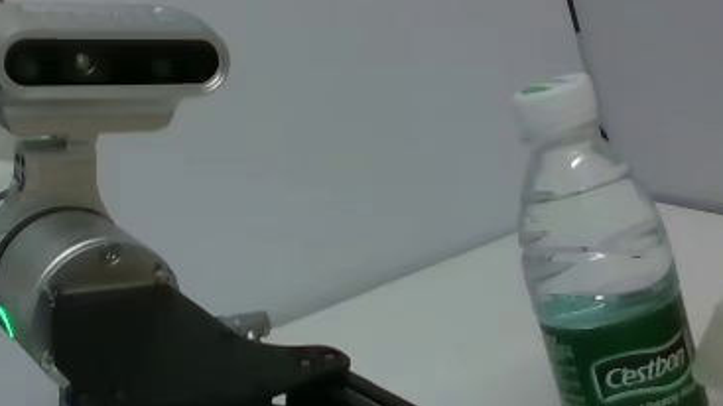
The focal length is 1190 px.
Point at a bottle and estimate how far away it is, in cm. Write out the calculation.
Position in the image: (597, 267)
Endpoints: (534, 306), (673, 271)
Size in pixels = √((673 - 534)² + (306 - 271)²) = 143 px
Actual size ≈ 5.5 cm
Distance from the camera = focal length · actual size / size in pixels = 1190 · 5.5 / 143 = 45.8 cm
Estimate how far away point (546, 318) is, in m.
0.49
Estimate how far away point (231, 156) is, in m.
0.86
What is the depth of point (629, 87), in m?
0.88
